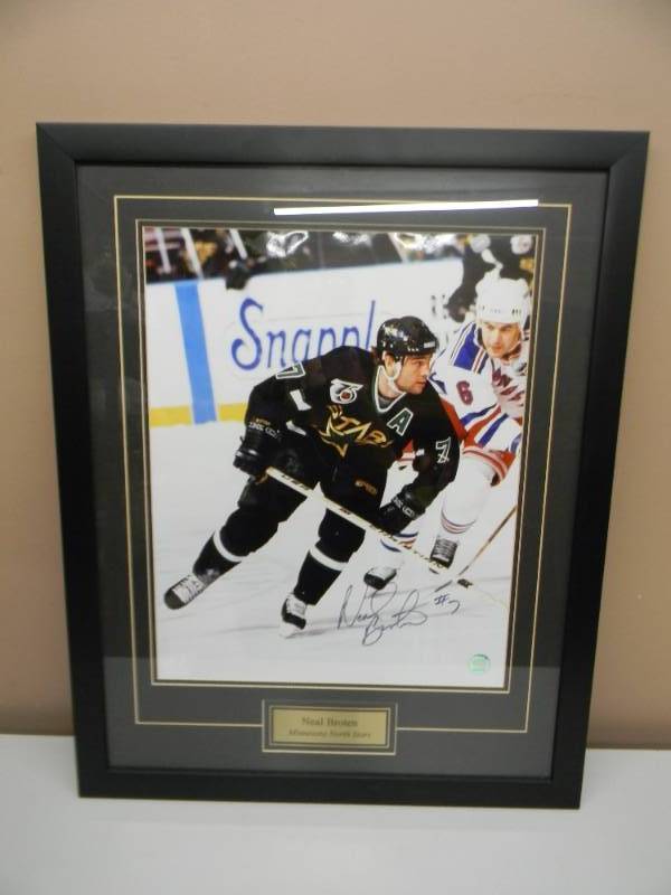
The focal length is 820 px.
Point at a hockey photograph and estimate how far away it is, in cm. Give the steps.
Pixel: (336, 454)
Endpoints: (330, 801), (336, 130)
Apparent span = sqrt((336 - 330)**2 + (801 - 130)**2) = 671 px
True span ~ 63.0 cm
Distance from the camera = focal length * true span / apparent span = 820 * 63.0 / 671 = 77.0 cm
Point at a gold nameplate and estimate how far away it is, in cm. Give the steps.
Pixel: (329, 728)
Endpoints: (264, 727), (394, 731)
Apparent span = sqrt((394 - 264)**2 + (731 - 727)**2) = 130 px
True span ~ 12.9 cm
Distance from the camera = focal length * true span / apparent span = 820 * 12.9 / 130 = 81.4 cm
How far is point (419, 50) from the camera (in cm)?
73.4
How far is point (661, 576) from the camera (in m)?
0.851
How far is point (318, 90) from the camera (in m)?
0.741
